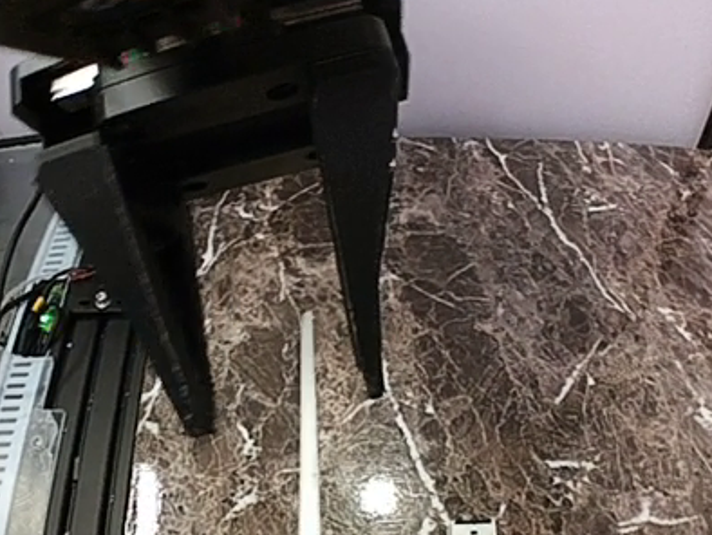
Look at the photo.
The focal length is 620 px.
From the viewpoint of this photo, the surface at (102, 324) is 49.2 cm away.
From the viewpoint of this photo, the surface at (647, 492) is 40.3 cm away.
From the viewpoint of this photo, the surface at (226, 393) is 45.1 cm away.
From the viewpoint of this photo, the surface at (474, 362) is 48.3 cm away.
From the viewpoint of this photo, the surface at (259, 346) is 48.5 cm away.
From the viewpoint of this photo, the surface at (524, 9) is 65.8 cm away.
